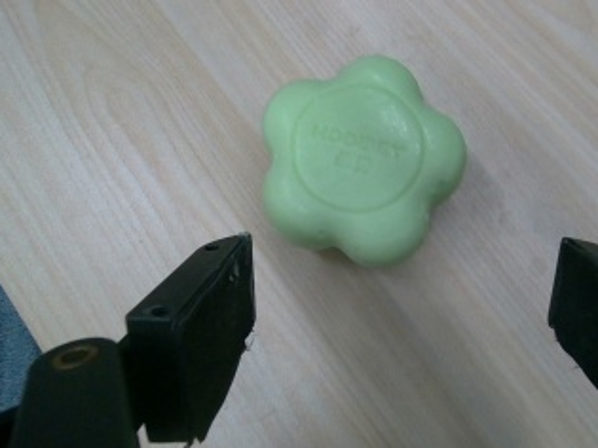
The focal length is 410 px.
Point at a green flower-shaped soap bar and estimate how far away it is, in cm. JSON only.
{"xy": [367, 150], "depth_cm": 11.9}
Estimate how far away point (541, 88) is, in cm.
15.8
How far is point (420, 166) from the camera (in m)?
0.12
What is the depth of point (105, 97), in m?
0.16
